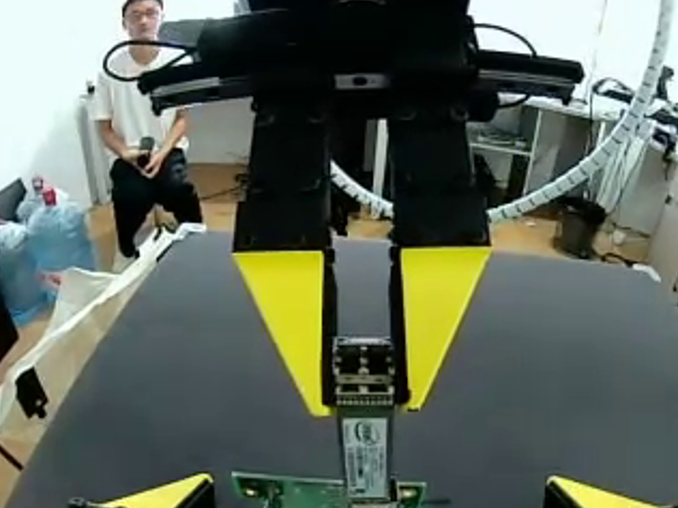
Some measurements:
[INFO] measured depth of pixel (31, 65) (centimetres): 179
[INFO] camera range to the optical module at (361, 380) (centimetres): 12
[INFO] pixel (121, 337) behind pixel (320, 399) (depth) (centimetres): 30
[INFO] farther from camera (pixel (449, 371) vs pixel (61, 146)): pixel (61, 146)
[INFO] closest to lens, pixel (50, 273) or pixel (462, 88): pixel (462, 88)
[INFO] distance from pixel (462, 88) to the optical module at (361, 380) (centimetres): 10
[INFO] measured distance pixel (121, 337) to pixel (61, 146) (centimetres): 236
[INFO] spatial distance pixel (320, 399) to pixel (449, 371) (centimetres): 29
